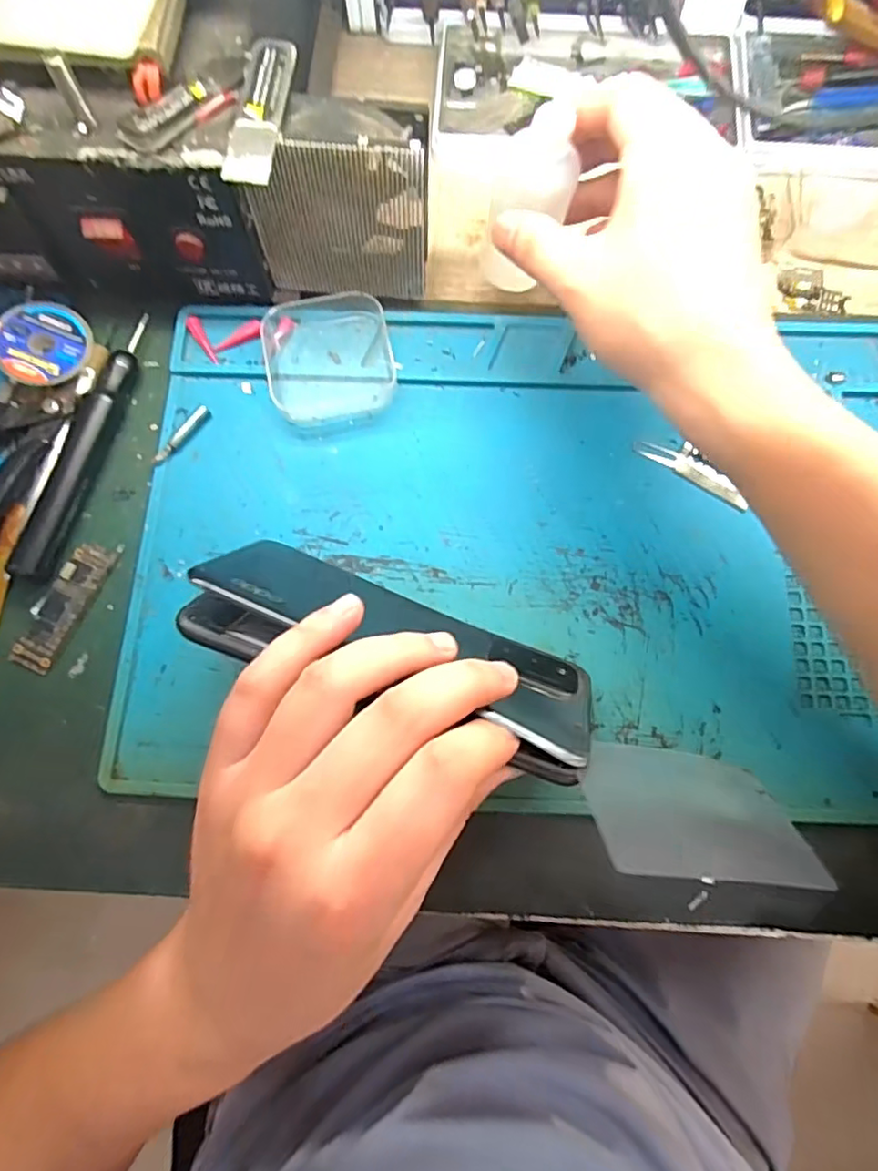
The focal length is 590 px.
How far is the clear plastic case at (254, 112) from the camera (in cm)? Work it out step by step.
Edges: (277, 39), (242, 184)
Actual size across the line of sight ≈ 6.0 cm
Size in pixels = √((277 - 242)² + (184 - 39)²) = 149 px
Distance from the camera = focal length × actual size / size in pixels = 590 × 6.0 / 149 = 23.8 cm
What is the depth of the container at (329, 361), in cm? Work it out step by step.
Edges: (328, 296), (328, 428)
Actual size across the line of sight ≈ 6.8 cm
Size in pixels = 428 - 296 = 132 px
Distance from the camera = focal length × actual size / size in pixels = 590 × 6.8 / 132 = 30.4 cm
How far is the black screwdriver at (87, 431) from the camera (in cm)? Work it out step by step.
Edges: (141, 316), (25, 580)
Actual size across the line of sight ≈ 14.3 cm
Size in pixels = √((141 - 25)² + (580 - 316)²) = 288 px
Distance from the camera = focal length × actual size / size in pixels = 590 × 14.3 / 288 = 29.3 cm
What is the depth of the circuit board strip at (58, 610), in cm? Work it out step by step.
Edges: (100, 545), (22, 668)
Actual size across the line of sight ≈ 6.9 cm
Size in pixels = √((100 - 22)² + (668 - 545)²) = 146 px
Distance from the camera = focal length × actual size / size in pixels = 590 × 6.9 / 146 = 27.9 cm
